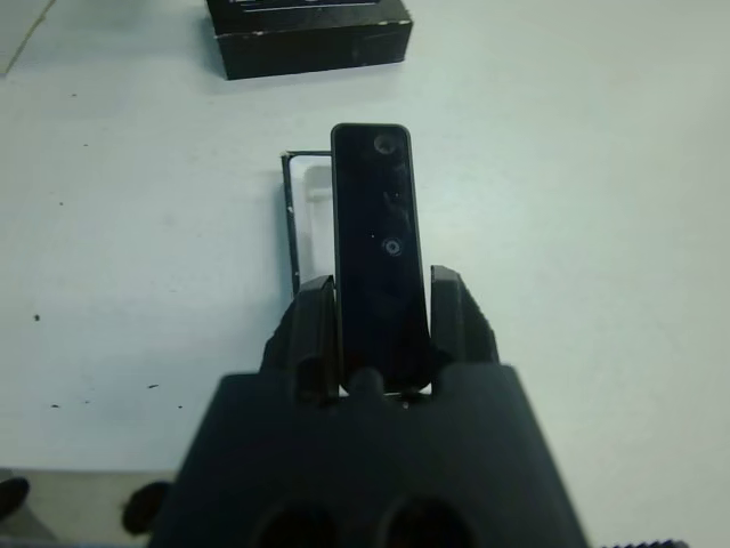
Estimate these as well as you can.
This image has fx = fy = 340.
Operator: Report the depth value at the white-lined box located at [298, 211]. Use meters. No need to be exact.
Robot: Somewhere near 0.15 meters.
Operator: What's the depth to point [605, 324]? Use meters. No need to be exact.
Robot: That's 0.19 meters.
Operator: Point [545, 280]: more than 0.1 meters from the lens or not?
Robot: yes
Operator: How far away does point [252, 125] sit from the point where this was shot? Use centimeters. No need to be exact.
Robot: 19 centimeters from the camera.
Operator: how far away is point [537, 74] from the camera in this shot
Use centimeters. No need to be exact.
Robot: 24 centimeters or so.
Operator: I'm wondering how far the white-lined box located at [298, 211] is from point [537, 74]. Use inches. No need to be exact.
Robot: I get 8 inches.
